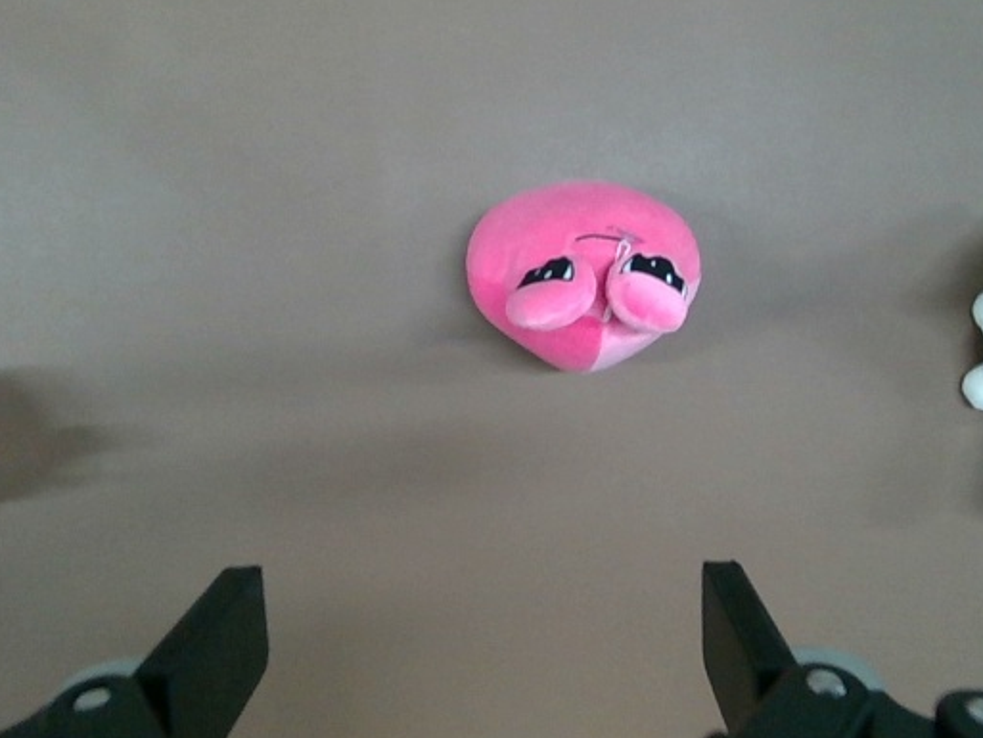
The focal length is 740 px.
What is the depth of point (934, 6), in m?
0.653
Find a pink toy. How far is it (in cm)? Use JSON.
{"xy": [581, 271], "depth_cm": 48.8}
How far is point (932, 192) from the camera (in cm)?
66.7
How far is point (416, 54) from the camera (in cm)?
65.0
